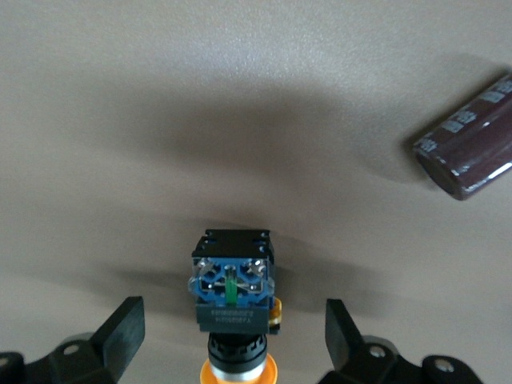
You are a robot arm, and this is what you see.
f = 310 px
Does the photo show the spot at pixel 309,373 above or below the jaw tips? below
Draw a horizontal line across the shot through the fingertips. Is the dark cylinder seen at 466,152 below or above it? above
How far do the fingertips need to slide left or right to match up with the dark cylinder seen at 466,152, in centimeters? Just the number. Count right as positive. 8.7
